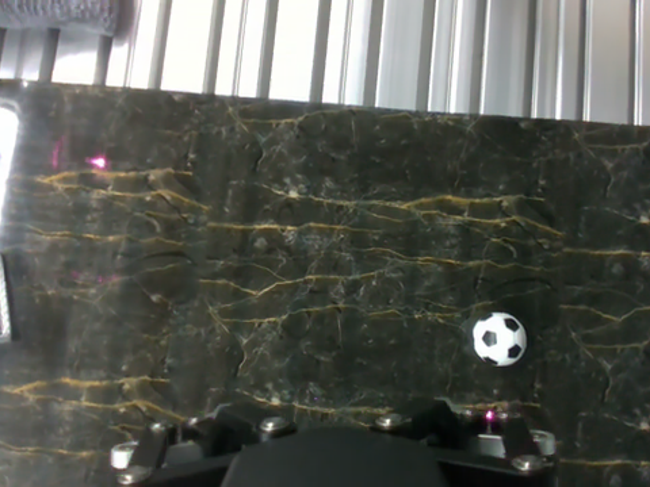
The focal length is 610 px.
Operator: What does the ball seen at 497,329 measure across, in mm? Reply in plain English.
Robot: Side to side, the width of the ball seen at 497,329 is about 34mm.
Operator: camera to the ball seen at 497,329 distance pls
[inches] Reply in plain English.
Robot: The estimated depth of the ball seen at 497,329 from the camera is 15.9in.
